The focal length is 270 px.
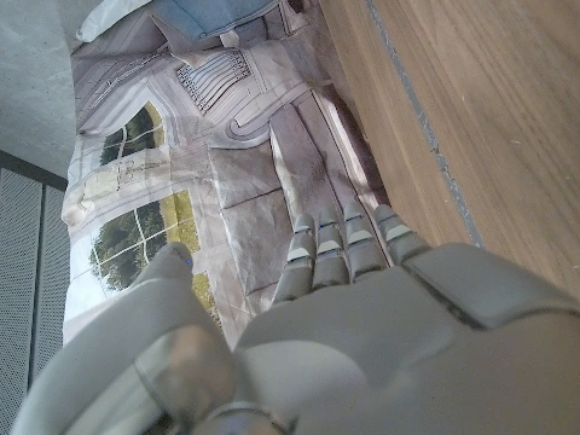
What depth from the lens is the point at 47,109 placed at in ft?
3.725

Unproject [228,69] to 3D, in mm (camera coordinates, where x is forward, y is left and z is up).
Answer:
(706, 155, 348)

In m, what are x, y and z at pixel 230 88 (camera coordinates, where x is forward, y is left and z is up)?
(0.707, 0.153, 0.303)

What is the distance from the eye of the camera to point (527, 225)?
0.638ft

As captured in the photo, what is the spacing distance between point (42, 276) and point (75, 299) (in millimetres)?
878

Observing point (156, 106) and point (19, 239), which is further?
point (19, 239)

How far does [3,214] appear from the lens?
120.2cm

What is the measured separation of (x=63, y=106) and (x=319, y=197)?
1.179 metres

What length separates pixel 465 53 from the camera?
0.215 meters

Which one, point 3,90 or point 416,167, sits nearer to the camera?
point 416,167

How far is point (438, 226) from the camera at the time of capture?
0.348 m

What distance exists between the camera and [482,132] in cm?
21.8

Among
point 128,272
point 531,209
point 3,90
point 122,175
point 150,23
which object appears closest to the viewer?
point 531,209

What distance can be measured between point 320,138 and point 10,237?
1413 millimetres

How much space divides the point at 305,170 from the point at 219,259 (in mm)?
271

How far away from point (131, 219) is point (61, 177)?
4.012 feet

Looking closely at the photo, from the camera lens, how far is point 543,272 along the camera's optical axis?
19.0 centimetres

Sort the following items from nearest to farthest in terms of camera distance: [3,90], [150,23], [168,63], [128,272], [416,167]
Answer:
[416,167], [128,272], [168,63], [150,23], [3,90]

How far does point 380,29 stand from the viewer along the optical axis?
379 mm

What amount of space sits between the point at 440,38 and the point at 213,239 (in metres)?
0.492

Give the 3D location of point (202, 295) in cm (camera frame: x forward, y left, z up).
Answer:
(54.9, 17.6, -14.5)

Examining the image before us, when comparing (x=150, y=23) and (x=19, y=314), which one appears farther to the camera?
(x=19, y=314)

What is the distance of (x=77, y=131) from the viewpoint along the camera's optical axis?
86.3cm
